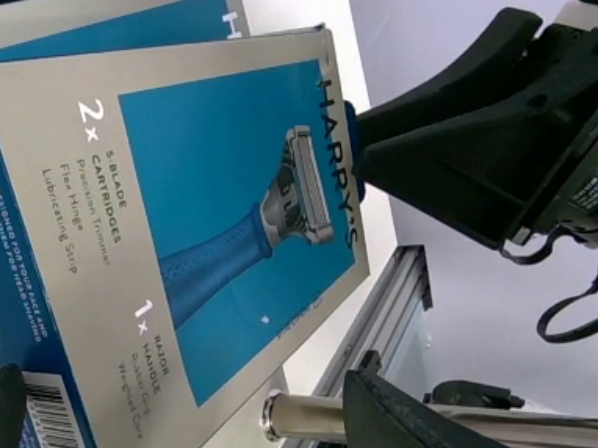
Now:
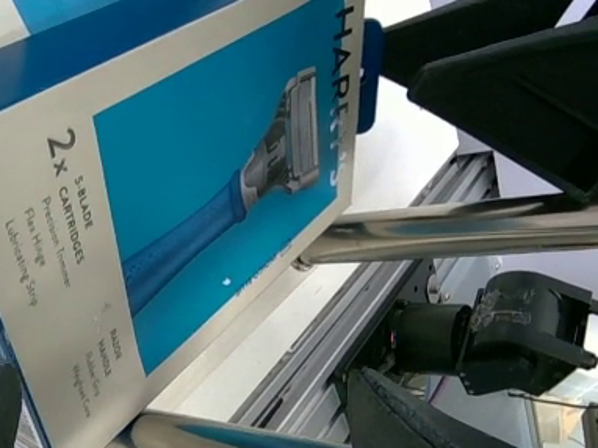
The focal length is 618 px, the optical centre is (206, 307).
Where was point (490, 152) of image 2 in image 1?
[422, 245]
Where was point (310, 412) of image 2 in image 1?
out of view
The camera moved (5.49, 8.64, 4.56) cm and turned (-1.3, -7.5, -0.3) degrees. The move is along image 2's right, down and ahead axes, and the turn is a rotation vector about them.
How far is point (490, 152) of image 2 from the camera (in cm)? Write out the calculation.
Same point in image 1: (422, 245)
Lens distortion: small
Without the rotation = (422, 245) rotated by (1.3, 7.5, 0.3) degrees = (519, 228)
Disparity in y = 228 - 152 = 76 px
Pixels from centre = 228 - 307 = -79 px
Depth = (focal length * move down - pixels from centre * move ahead) / disparity = (618 * 8.64 - (-79) * 4.56) / 76 = (5339.52 - (-360.24)) / 76 = 5699.76 / 76 = 75.0 cm
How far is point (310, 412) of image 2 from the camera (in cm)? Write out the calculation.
Same point in image 1: out of view, so can't triangulate
Depth by eye: about 45.9 cm
